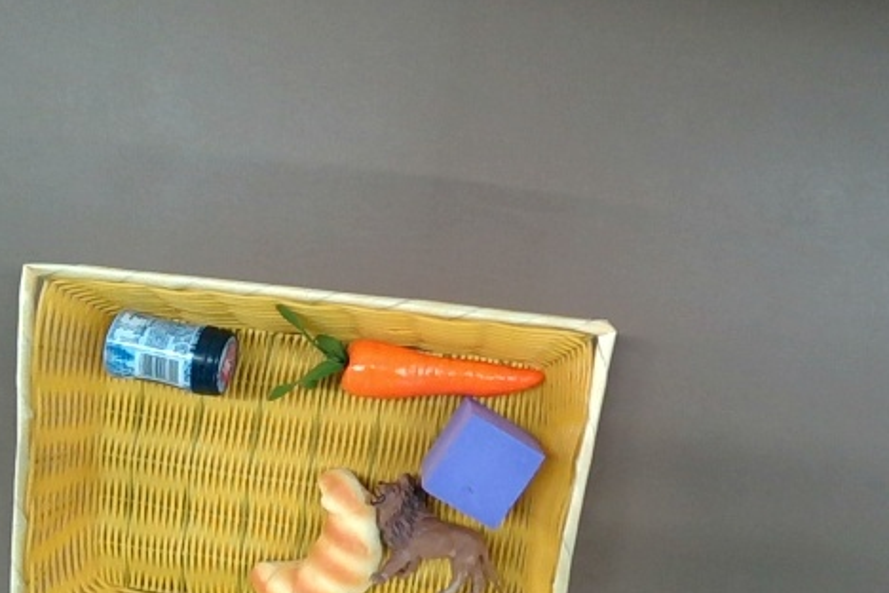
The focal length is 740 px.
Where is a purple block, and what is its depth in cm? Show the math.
Location: (483, 460)
Edge pixels: (452, 506), (509, 421)
Span in pixels = √((509 - 452)² + (506 - 421)²) = 102 px
Real span ≈ 6.9 cm
Depth = focal length × real span / span in pixels = 740 × 6.9 / 102 = 50.1 cm
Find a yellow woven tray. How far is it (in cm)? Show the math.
Location: (154, 489)
Edge pixels: (17, 467), (576, 528)
Span in pixels = √((576 - 17)² + (528 - 467)²) = 562 px
Real span ≈ 38.2 cm
Depth = focal length × real span / span in pixels = 740 × 38.2 / 562 = 50.3 cm
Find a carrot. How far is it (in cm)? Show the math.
Location: (378, 367)
Edge pixels: (326, 356), (541, 379)
Span in pixels = √((541 - 326)² + (379 - 356)²) = 216 px
Real span ≈ 15.5 cm
Depth = focal length × real span / span in pixels = 740 × 15.5 / 216 = 53.1 cm
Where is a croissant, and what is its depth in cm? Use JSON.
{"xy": [320, 584], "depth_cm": 53.0}
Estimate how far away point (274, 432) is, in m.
0.550
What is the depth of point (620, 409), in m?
0.549
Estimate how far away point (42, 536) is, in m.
0.521
